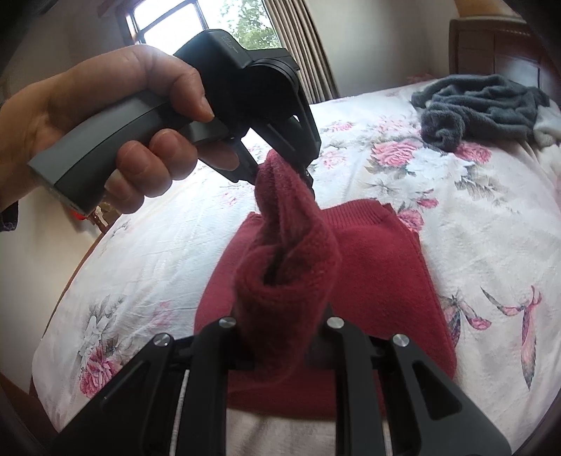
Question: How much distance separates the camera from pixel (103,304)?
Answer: 356 mm

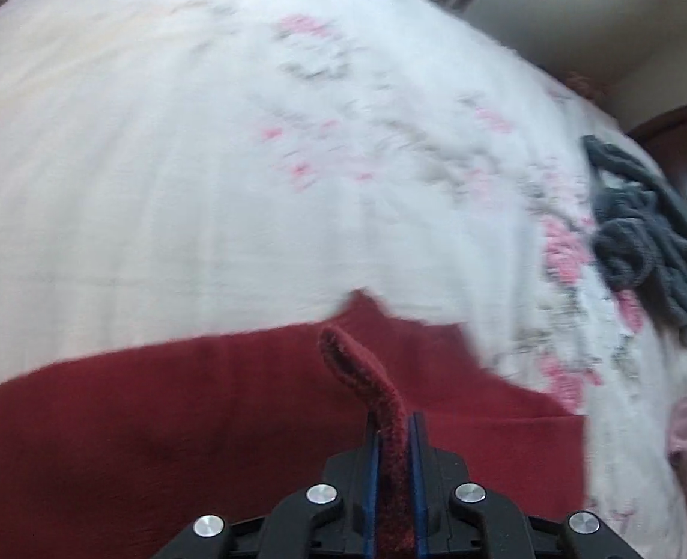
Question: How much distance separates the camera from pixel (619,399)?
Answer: 419 mm

